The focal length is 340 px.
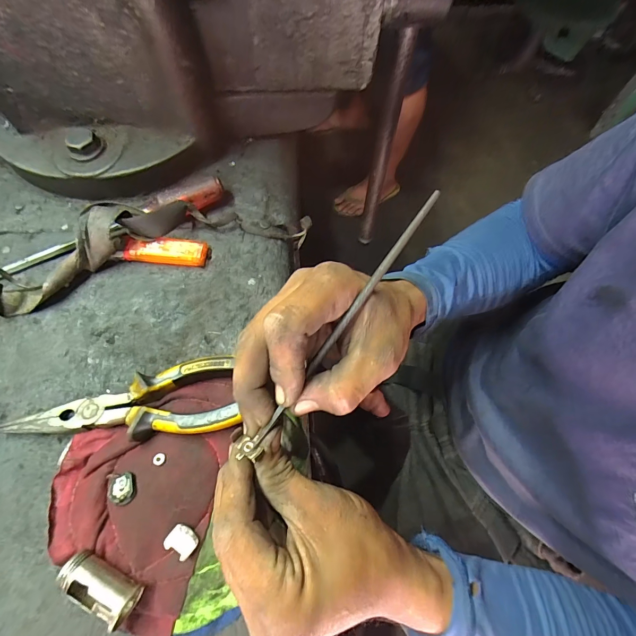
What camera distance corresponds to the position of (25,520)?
235 millimetres

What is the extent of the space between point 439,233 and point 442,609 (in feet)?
4.062

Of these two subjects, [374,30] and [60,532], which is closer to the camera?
[60,532]

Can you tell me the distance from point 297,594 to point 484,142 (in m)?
1.933

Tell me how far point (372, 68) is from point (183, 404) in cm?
32.2

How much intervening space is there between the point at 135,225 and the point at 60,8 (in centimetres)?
14.4

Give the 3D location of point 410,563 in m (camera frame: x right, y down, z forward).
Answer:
(0.055, 0.147, 0.204)

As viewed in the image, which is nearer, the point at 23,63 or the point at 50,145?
the point at 23,63

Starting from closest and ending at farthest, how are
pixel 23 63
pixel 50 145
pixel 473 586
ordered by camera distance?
1. pixel 473 586
2. pixel 23 63
3. pixel 50 145

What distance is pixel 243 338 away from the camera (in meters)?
0.191

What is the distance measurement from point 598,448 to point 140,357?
0.350 m

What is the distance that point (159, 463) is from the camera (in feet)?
0.760

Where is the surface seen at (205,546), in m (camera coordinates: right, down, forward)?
(-0.074, 0.152, 0.226)

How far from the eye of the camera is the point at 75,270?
0.284 m

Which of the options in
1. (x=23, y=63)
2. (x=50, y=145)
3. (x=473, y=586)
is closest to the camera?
(x=473, y=586)

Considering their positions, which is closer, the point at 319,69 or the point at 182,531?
the point at 182,531

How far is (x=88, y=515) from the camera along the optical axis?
22.5cm

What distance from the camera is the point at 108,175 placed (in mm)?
302

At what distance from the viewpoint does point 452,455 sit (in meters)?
0.455

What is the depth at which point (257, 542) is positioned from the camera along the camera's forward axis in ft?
0.552

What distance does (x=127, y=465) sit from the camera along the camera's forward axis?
0.235 meters

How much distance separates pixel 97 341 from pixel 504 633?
352mm

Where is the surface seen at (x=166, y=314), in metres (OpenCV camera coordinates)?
(-0.129, -0.003, 0.290)
